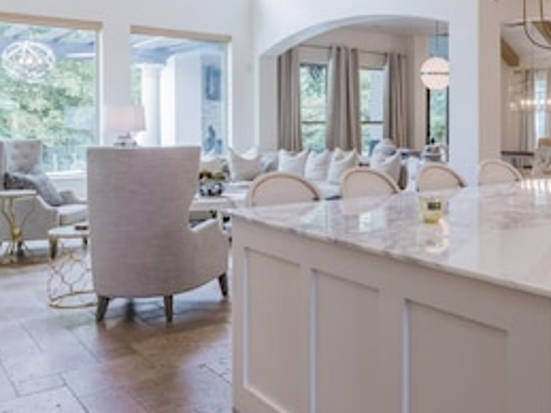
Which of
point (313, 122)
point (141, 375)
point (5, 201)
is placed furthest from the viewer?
point (313, 122)

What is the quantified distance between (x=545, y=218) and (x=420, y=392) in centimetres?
93

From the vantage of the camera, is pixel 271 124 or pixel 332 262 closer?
pixel 332 262

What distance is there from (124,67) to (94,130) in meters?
0.90

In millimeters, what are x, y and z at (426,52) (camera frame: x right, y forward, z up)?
(2780, 11282, 2856)

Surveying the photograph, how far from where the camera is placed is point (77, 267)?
606cm

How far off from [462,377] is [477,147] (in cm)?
451

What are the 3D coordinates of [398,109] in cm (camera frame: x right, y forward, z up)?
(222, 1114, 174)

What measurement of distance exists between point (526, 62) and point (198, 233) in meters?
8.79

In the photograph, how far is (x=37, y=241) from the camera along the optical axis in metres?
7.17

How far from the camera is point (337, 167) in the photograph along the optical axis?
7716mm

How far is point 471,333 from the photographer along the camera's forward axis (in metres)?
1.56

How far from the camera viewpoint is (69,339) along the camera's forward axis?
13.4 ft

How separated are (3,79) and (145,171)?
5188 mm

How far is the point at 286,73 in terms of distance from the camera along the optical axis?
10.1 m

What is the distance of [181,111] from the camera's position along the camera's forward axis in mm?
9981

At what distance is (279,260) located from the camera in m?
2.42

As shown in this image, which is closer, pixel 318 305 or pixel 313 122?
pixel 318 305

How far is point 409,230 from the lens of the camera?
2082 mm

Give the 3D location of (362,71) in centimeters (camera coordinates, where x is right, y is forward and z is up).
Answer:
(154, 1097, 237)

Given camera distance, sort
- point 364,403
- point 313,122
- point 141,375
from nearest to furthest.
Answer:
1. point 364,403
2. point 141,375
3. point 313,122

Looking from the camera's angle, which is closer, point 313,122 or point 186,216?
point 186,216

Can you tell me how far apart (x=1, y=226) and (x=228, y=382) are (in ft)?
12.9
